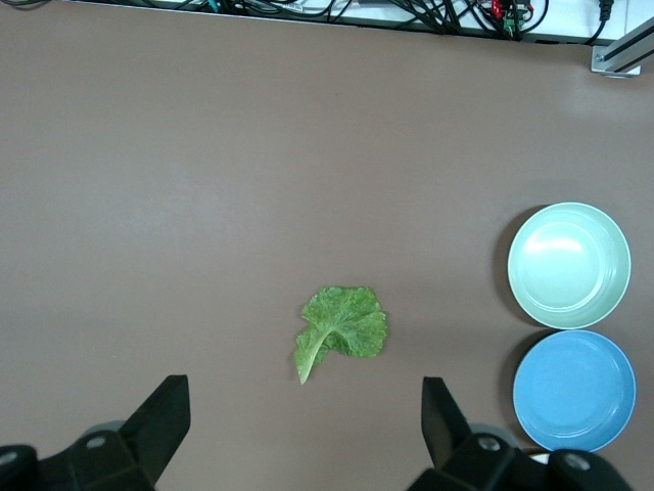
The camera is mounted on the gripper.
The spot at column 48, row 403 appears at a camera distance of 24 in.
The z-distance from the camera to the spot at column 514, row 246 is 24 in.
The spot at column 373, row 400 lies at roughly 25 in from the camera.
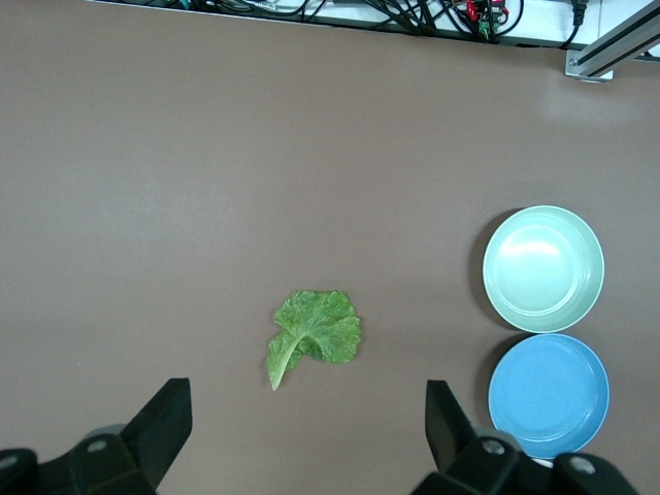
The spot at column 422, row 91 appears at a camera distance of 25 in.
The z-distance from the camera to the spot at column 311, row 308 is 24 in.
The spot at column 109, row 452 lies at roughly 4 in from the camera.
